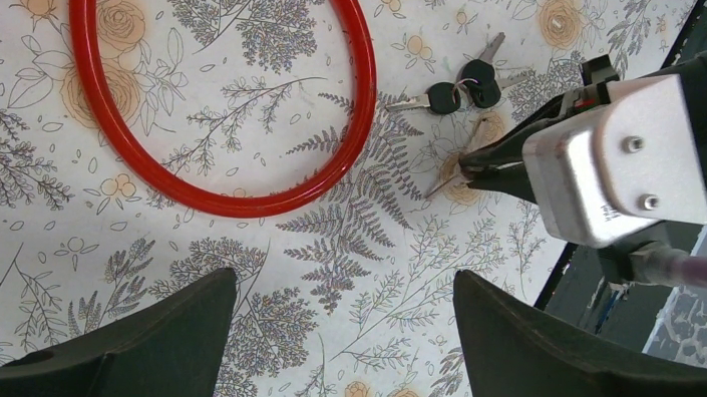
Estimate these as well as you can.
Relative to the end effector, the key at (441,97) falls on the right.
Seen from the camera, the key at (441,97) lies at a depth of 29.9 cm.
